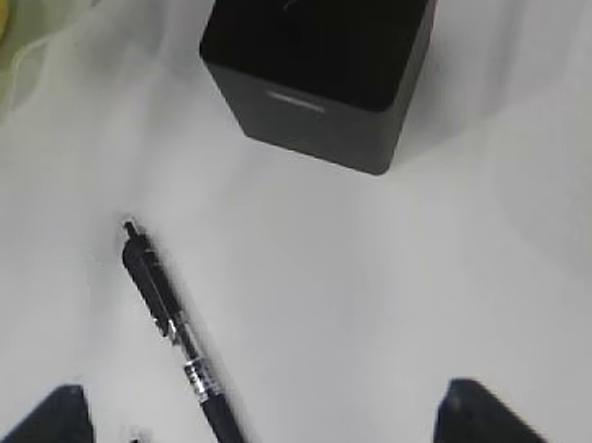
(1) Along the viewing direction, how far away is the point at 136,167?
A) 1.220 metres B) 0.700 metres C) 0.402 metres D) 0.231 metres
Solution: C) 0.402 metres
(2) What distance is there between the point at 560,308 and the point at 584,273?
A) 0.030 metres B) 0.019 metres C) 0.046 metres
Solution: B) 0.019 metres
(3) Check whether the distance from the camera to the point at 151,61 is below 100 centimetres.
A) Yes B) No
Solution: A) Yes
